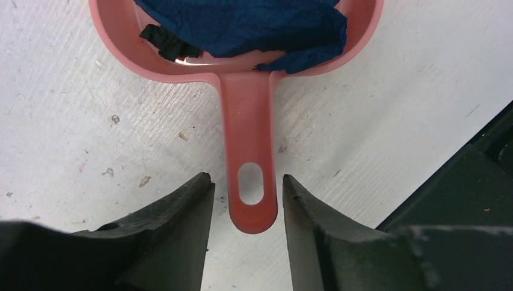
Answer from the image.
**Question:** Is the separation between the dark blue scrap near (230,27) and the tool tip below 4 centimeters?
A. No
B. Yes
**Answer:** A

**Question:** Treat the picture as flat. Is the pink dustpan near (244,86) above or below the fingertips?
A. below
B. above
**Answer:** B

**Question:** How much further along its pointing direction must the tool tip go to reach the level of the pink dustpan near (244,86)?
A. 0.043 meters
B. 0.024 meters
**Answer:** B

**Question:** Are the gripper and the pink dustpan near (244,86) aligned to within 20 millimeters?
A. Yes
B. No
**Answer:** B

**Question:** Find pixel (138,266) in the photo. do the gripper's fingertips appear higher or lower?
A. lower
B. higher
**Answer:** B

